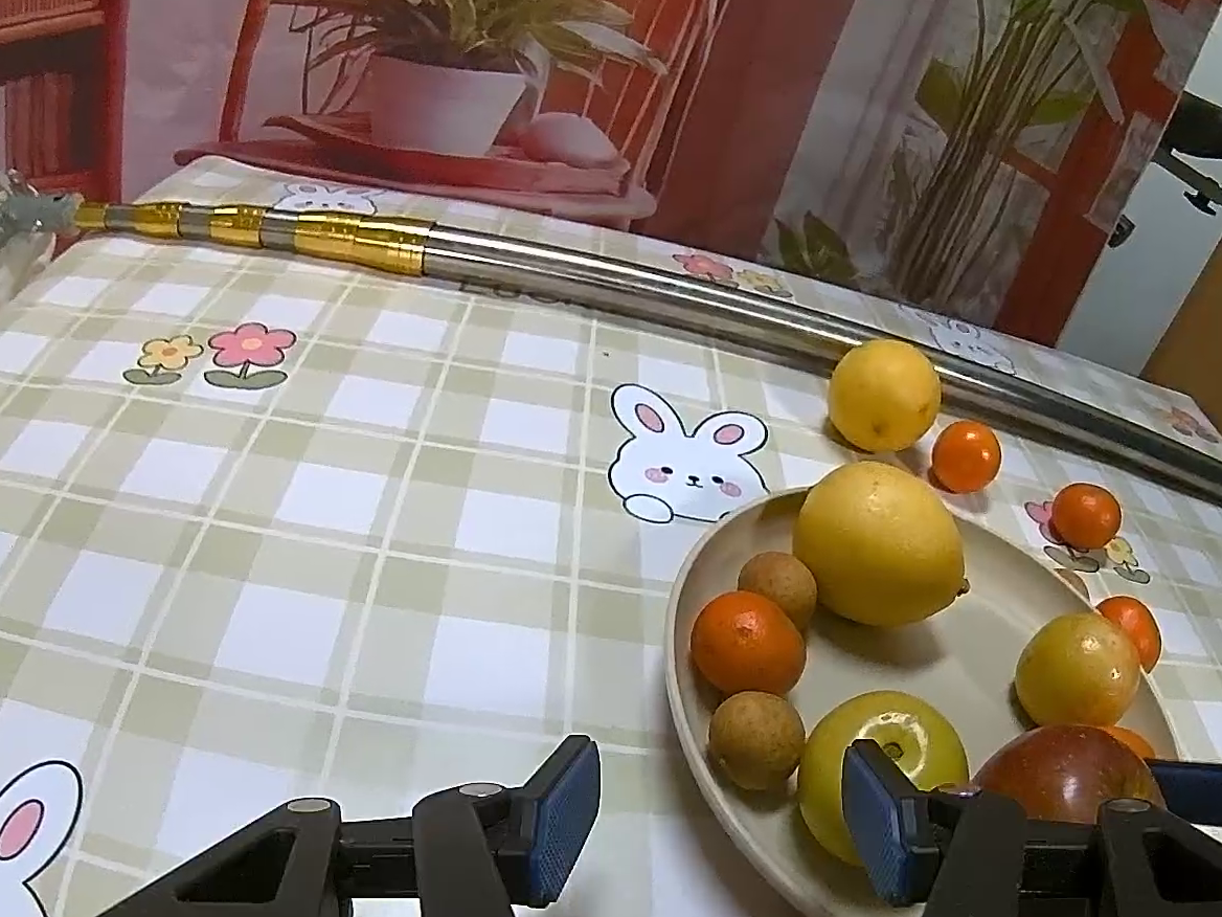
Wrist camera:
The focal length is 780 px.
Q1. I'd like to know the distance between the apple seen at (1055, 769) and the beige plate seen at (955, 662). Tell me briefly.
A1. I'd say 10.2 cm.

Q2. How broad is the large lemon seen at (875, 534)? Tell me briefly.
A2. Just about 5.2 cm.

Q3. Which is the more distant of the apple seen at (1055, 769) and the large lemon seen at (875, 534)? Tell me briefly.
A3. The large lemon, by depth.

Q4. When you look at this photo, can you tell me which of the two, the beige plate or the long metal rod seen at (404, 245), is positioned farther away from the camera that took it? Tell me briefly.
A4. It would be the long metal rod.

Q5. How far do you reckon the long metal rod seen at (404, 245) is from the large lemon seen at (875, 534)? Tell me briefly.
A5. About 29.0 cm.

